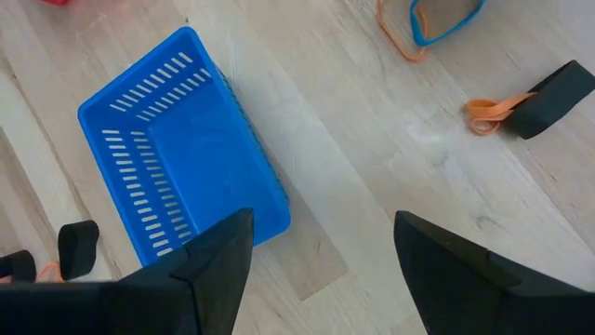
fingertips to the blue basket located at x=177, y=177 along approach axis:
15.1 cm.
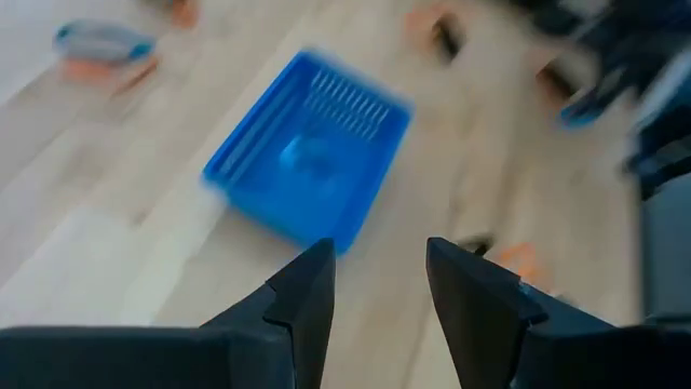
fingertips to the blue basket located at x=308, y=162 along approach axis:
21.8 cm.
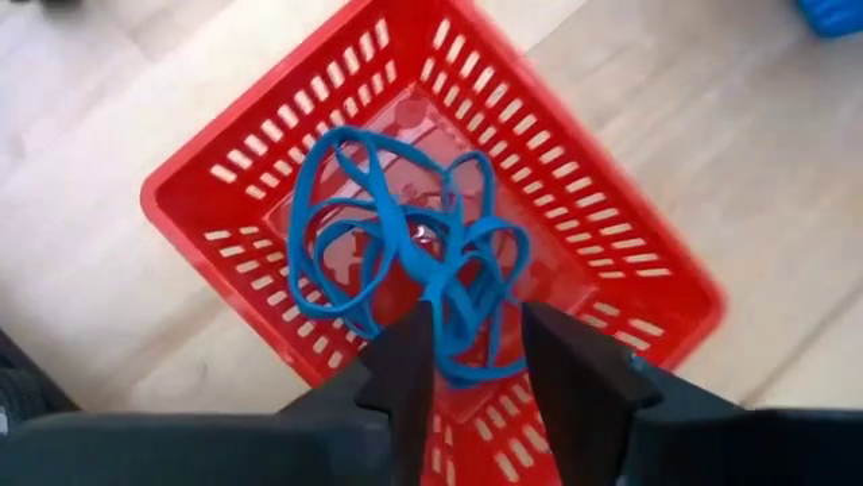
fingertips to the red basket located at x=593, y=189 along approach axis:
4.9 cm.
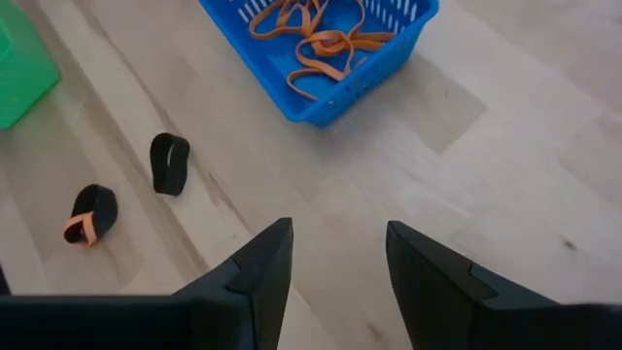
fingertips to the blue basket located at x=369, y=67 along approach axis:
10.4 cm.
